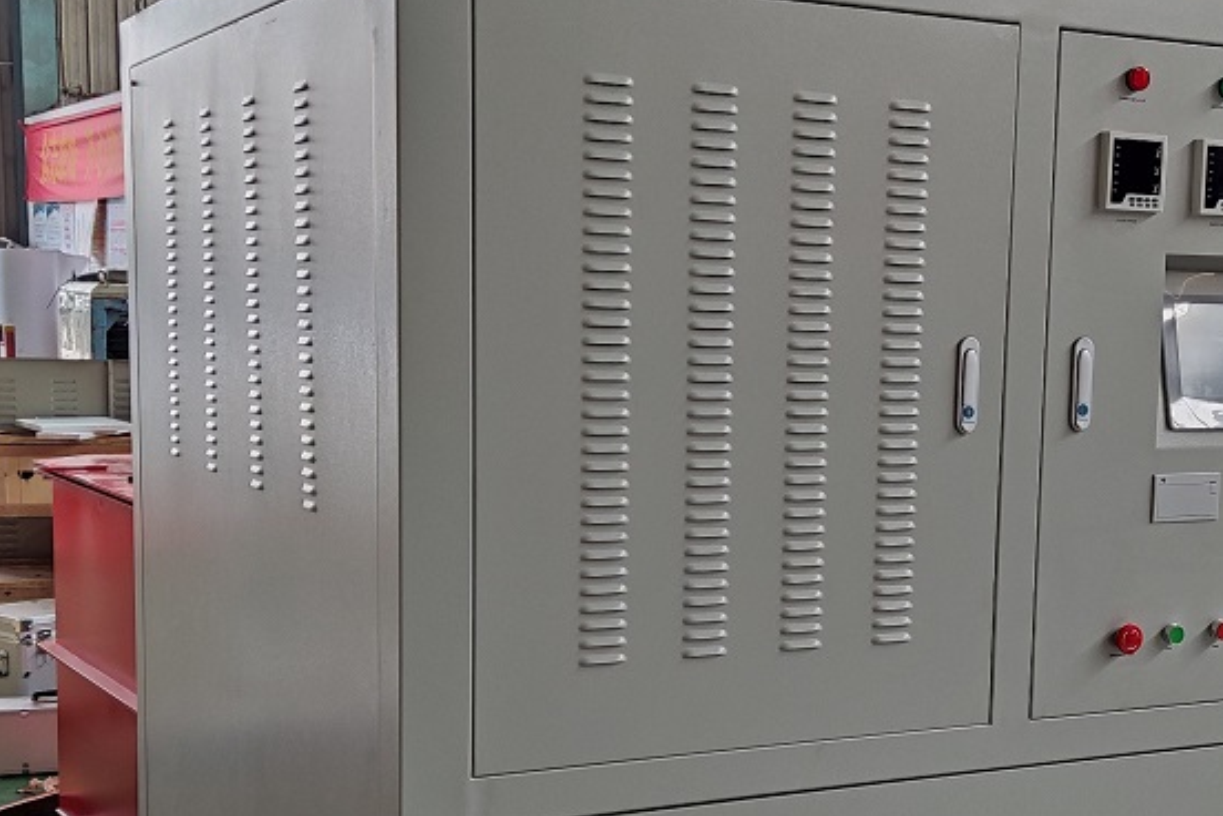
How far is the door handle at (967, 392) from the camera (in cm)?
232.0
